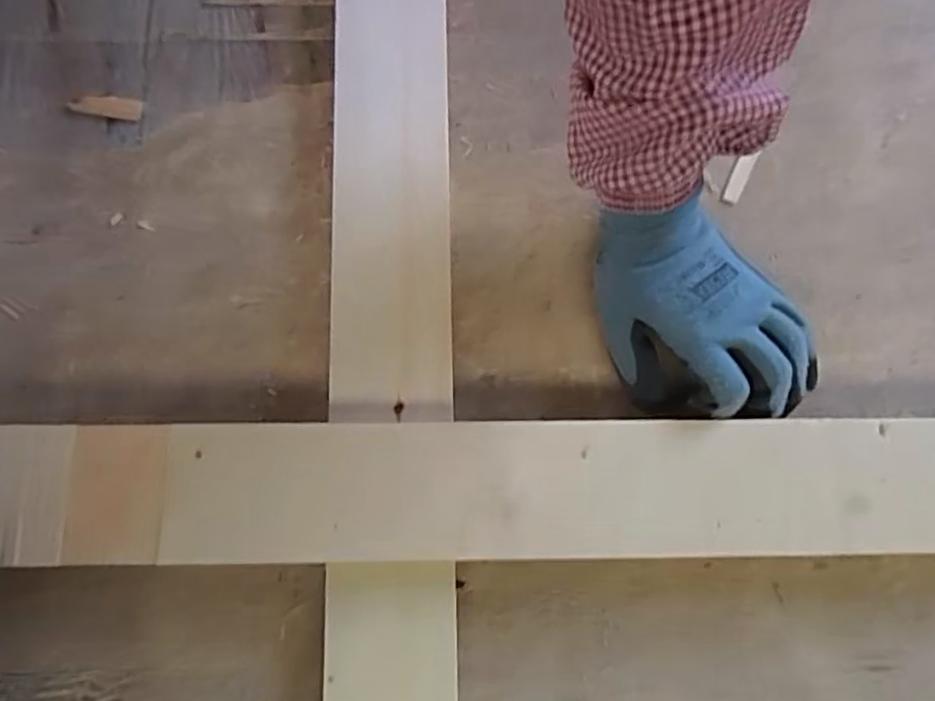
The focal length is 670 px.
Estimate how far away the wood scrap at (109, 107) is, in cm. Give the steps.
Opposite edges: (67, 103), (143, 113)
Real span ≈ 5.0 cm
Apparent span = sqrt((143 - 67)^2 + (113 - 103)^2) = 77 px
Depth = focal length * real span / apparent span = 670 * 5.0 / 77 = 43.5 cm
